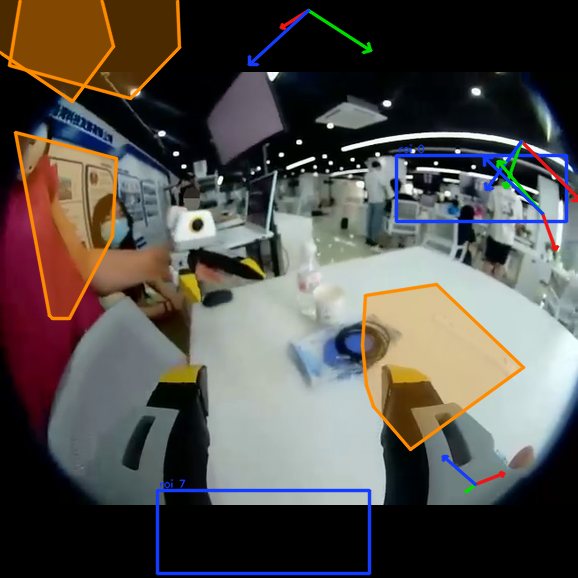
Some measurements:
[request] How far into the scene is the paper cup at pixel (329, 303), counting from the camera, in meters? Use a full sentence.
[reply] Along the camera's viewing axis, the paper cup at pixel (329, 303) is 0.382 m out.
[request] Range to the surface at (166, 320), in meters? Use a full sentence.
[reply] From where the picture was taken, the surface at (166, 320) is about 0.673 m away.
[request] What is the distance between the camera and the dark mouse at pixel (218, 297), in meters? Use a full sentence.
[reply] The distance from the camera to the dark mouse at pixel (218, 297) is 0.549 m.
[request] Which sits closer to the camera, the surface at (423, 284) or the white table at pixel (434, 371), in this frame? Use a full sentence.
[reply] The surface at (423, 284) and the white table at pixel (434, 371) differ in depth, and the closer of them is the white table at pixel (434, 371).
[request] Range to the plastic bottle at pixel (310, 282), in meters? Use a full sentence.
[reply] The plastic bottle at pixel (310, 282) is at a depth of 0.431 m.
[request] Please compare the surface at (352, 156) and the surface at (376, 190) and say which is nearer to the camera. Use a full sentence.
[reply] Of the surface at (352, 156) and the surface at (376, 190), the lower depth value goes to the surface at (376, 190).
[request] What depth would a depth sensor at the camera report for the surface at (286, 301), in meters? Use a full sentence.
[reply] In this image, the depth of the surface at (286, 301) is roughly 0.540 m.
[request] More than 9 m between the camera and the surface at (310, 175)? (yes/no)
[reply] No
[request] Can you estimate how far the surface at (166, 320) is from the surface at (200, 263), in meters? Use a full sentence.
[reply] The segment joining the surface at (200, 263) and the surface at (166, 320) has a length of 0.559 m.
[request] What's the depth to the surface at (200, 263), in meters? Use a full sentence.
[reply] The estimated depth of the surface at (200, 263) from the camera is 0.304 m.
